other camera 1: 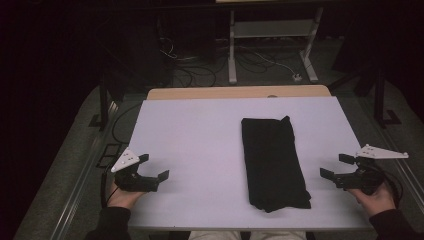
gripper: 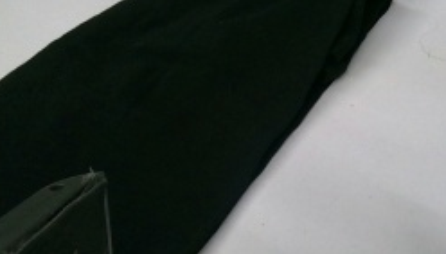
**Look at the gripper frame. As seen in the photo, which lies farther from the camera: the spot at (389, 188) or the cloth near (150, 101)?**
The cloth near (150, 101).

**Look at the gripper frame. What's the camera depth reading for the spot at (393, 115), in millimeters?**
196mm.

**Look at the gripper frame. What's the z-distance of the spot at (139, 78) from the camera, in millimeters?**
266mm.

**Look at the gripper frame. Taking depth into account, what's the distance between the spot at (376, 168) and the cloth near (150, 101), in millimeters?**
139mm.

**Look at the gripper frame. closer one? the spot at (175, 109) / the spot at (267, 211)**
The spot at (267, 211).

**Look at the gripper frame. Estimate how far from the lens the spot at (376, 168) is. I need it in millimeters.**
176mm.

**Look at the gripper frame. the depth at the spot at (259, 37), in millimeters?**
269mm.

